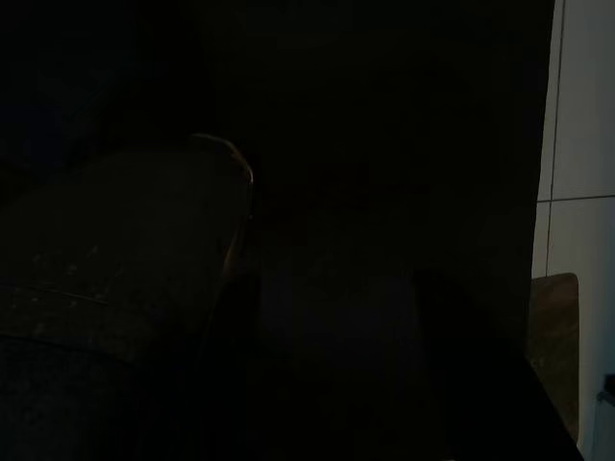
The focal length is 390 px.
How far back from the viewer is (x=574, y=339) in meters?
1.014

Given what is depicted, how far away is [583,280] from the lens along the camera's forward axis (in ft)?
3.271

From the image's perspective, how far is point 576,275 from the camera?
0.995 metres

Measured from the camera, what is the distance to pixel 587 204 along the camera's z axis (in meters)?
0.973

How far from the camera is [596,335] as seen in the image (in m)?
1.012

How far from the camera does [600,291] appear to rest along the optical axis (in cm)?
100.4

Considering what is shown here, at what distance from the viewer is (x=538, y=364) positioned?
1.013 m
